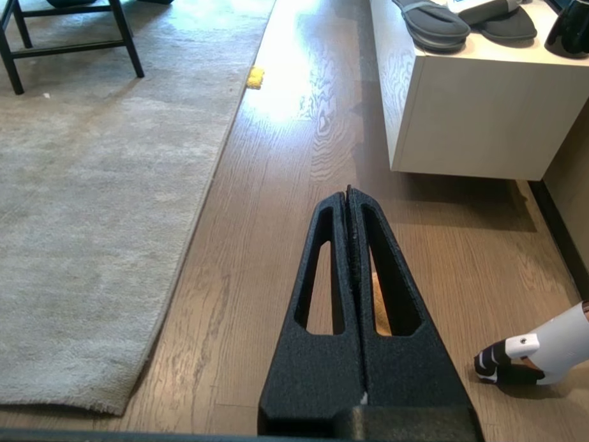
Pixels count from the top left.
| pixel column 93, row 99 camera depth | 138.8 cm |
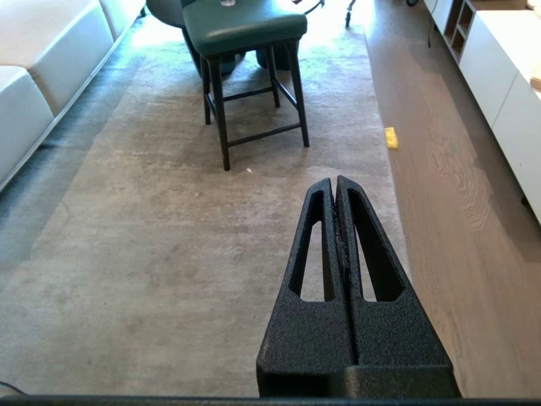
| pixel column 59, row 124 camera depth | 198.8 cm |
